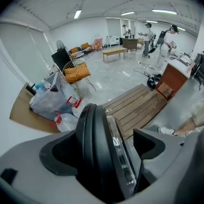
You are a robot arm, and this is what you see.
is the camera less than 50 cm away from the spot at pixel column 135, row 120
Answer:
No.
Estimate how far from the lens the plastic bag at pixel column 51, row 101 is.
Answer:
60.9 cm.
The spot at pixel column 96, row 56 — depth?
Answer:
296.3 cm.
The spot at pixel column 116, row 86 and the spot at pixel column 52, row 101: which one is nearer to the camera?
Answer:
The spot at pixel column 52, row 101.
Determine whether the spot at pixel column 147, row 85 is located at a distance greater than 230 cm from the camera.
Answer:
No.
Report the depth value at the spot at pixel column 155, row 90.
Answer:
91.2 cm.
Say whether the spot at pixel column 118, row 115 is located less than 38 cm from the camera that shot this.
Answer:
No.
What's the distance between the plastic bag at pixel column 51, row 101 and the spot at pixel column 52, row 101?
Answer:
2.1 cm.
